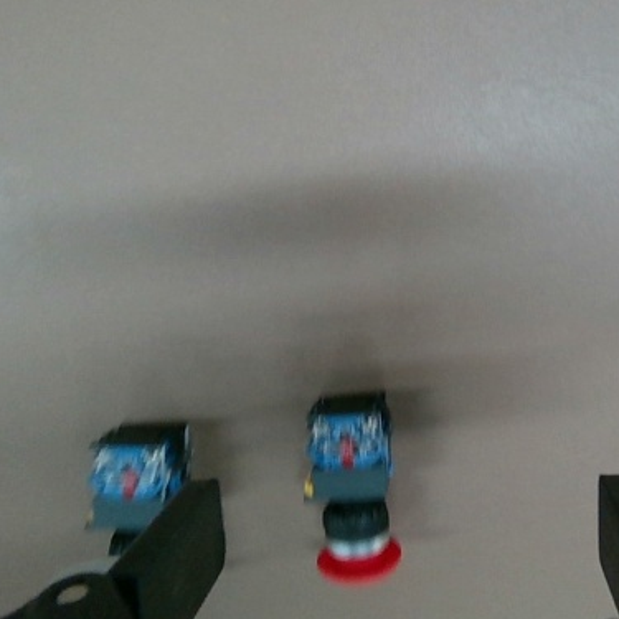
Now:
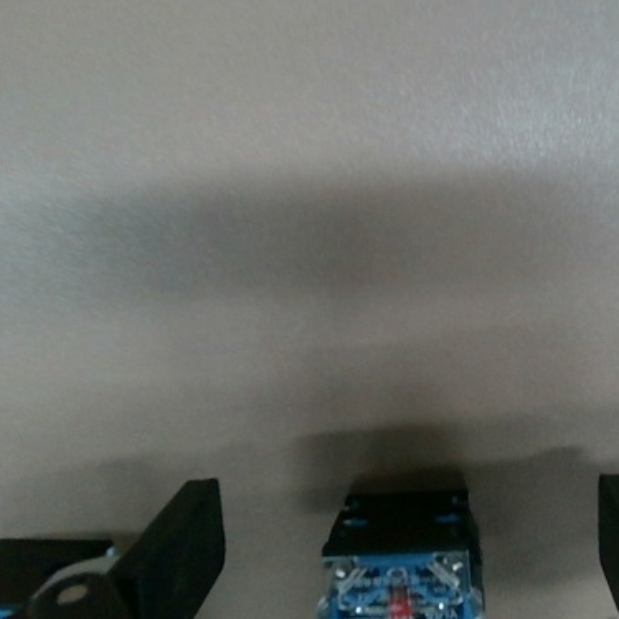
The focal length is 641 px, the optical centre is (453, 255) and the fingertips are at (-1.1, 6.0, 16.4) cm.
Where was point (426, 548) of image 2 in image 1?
[359, 412]
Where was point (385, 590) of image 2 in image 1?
[343, 437]
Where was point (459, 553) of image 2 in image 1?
[375, 415]
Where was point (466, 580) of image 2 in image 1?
[385, 431]
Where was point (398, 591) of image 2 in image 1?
[345, 436]
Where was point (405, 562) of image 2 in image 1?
[348, 420]
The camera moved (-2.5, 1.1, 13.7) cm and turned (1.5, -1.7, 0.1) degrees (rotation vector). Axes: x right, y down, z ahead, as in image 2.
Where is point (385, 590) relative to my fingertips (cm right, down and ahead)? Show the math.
In image 1: (343, 437)
Lens distortion: small
Corrected for the turn = (343, 437) rotated by (-1.5, 1.7, -0.1) degrees = (362, 455)
Disparity in y = 455 - 590 = -135 px
Pixels from centre = 455 - 255 = 200 px
Depth = (focal length × move down - pixels from centre × move ahead) / disparity = (641 × 1.1 - 200 × 13.7) / (-135) = (705.1 - 2740) / (-135) = -2034.9 / (-135) = 15.1 cm
Right of the camera = (x - centre x) × depth / focal length = (385 - 453) × 15.1 / 641 = -1.6 cm
Down from the camera = (y - centre y) × depth / focal length = (590 - 255) × 15.1 / 641 = 7.9 cm
Offset = (right, down, depth) - fingertips = (-1.6, 7.9, 15.1) - (-1.1, 6.0, 16.4) = (-0.5, 1.9, -1.3) cm
Between the fingers? no
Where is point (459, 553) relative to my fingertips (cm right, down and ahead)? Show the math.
In image 1: (375, 415)
Lens distortion: small
Corrected for the turn = (375, 415) rotated by (-1.5, 1.7, -0.1) degrees = (394, 433)
Disparity in y = 433 - 553 = -120 px
Pixels from centre = 433 - 255 = 178 px
Depth = (focal length × move down - pixels from centre × move ahead) / disparity = (641 × 1.1 - 178 × 13.7) / (-120) = (705.1 - 2438.6) / (-120) = -1733.5 / (-120) = 14.4 cm
Right of the camera = (x - centre x) × depth / focal length = (459 - 453) × 14.4 / 641 = 0.1 cm
Down from the camera = (y - centre y) × depth / focal length = (553 - 255) × 14.4 / 641 = 6.7 cm
Offset = (right, down, depth) - fingertips = (0.1, 6.7, 14.4) - (-1.1, 6.0, 16.4) = (1.2, 0.7, -2.0) cm
Between the fingers? yes
